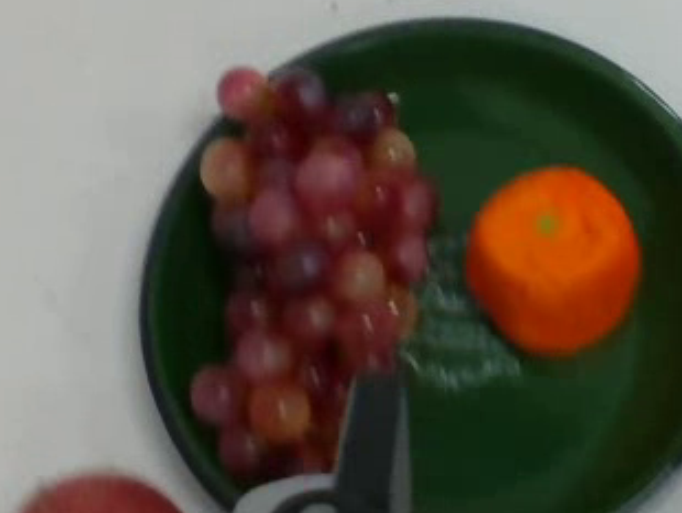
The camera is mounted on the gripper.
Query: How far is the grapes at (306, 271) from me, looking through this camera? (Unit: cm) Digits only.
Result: 46.7
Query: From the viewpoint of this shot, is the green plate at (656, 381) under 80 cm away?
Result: Yes
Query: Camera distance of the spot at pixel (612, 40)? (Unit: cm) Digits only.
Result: 55.6
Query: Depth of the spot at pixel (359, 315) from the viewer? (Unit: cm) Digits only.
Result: 47.6
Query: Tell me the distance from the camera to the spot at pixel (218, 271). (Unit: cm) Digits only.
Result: 52.4
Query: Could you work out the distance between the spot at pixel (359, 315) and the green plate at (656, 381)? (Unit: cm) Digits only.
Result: 11.4
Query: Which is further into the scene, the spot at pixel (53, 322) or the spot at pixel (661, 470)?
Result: spot at pixel (53, 322)
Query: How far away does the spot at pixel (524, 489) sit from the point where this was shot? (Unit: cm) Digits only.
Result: 48.3
